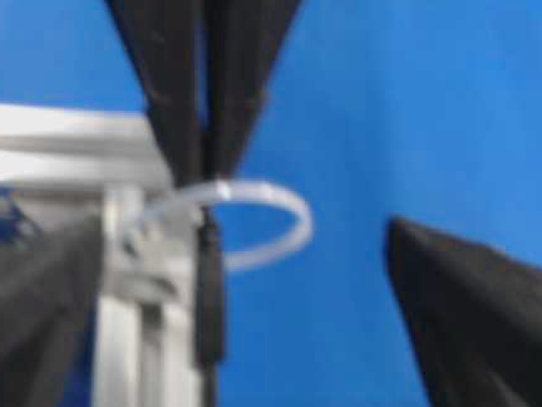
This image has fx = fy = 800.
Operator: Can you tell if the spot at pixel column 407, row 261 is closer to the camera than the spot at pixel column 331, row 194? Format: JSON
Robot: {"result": true}
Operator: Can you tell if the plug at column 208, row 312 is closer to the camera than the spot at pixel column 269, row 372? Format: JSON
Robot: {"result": true}
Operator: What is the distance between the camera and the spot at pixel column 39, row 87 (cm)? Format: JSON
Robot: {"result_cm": 30.3}
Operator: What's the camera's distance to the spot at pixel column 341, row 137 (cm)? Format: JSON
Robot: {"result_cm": 31.9}
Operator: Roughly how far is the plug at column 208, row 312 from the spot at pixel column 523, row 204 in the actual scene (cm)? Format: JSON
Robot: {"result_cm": 17.6}
